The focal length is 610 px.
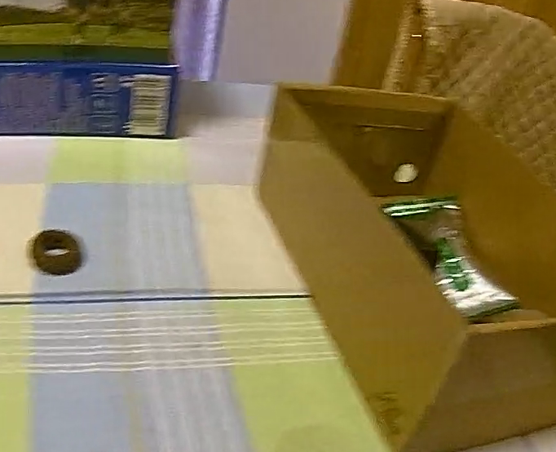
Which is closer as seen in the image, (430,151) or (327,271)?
(327,271)

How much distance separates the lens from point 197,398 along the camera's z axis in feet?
1.328

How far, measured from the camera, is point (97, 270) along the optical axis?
493 millimetres

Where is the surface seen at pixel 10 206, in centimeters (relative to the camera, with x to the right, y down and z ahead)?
(-25.3, -2.5, 54.2)

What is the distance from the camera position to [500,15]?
888mm

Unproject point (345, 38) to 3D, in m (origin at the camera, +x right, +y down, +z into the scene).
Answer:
(0.106, -0.286, 0.895)

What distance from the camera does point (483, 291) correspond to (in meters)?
0.511

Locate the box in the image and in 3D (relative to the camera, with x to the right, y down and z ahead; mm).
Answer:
[359,303], at (60, 55, 438)

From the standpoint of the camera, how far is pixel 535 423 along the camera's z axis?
1.400 ft

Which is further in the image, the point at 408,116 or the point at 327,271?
the point at 408,116

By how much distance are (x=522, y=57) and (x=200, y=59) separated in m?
0.990

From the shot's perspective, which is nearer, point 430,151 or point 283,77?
point 430,151

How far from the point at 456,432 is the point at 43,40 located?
54.3 centimetres

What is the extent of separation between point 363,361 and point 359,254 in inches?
3.08

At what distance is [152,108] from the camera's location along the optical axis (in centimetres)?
67.3

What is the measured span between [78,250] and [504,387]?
34.8cm

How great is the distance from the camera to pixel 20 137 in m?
0.645

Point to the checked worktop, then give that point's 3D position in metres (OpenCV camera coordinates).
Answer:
(125, 394), at (-0.103, 0.114, 0.394)

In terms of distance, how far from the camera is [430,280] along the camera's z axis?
1.168ft
